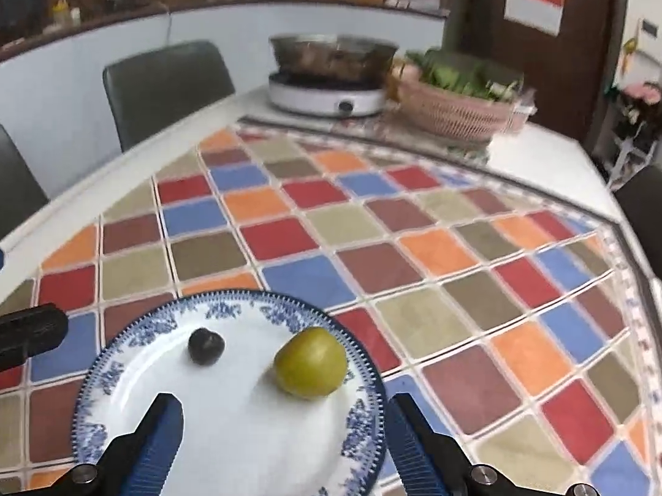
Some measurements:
Q: If the gripper drifted off the small dark fruit at <208, 346> and ended up over the green fruit at <309, 363>, which way did it drift, left or right?
A: right
Q: Would choosing the green fruit at <309, 363> be an error if the request was for whichever of the green fruit at <309, 363> and the small dark fruit at <208, 346> is further right in the image?
A: no
